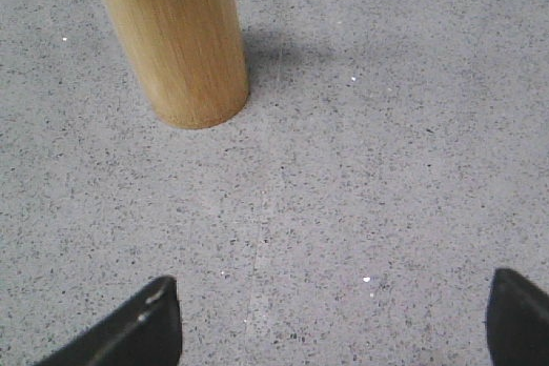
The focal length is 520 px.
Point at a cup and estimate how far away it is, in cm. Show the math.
Location: (171, 7)
Endpoints: (117, 35), (236, 13)
Span in pixels = √((236 - 117)² + (35 - 13)²) = 121 px
Actual span ≈ 7.7 cm
Depth = focal length · actual span / span in pixels = 520 · 7.7 / 121 = 33.1 cm
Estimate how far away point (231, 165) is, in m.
0.38
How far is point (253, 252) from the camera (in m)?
0.34
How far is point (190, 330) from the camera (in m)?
0.31
